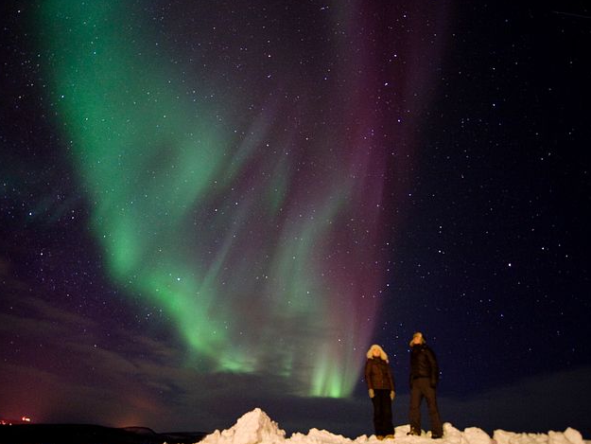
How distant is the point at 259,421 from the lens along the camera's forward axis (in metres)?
8.14

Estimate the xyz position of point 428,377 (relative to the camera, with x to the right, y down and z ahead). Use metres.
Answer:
(2.74, 3.27, 7.66)

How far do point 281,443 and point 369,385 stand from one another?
2180mm

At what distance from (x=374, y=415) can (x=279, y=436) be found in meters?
2.13

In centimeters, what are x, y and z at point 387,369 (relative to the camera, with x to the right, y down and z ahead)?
(203, 335, 827)

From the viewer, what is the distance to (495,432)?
6.47 meters

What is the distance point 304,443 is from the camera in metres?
7.33

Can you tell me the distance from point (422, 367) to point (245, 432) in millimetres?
3986

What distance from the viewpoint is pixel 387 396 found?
8.11 meters

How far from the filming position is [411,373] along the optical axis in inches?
310

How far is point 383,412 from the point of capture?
312 inches

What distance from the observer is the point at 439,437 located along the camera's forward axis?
7.08 m

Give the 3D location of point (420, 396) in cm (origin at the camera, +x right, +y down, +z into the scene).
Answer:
(259, 369, 773)

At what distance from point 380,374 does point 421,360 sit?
0.95m

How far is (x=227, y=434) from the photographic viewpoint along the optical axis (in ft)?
26.6

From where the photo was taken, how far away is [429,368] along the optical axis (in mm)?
7728
